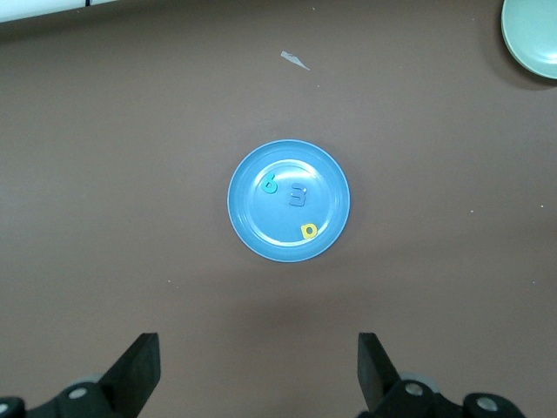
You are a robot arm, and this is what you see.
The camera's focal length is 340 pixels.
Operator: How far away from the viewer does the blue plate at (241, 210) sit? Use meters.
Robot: Estimated at 0.556 meters.
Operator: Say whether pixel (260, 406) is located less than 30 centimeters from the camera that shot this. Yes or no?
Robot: no
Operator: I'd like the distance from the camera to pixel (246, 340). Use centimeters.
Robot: Roughly 58.3 centimeters.
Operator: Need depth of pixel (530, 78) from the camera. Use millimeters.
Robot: Close to 543 millimeters.
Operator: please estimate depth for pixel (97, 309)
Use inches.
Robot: I'd estimate 23.2 inches.
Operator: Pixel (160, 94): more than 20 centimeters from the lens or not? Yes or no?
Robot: yes
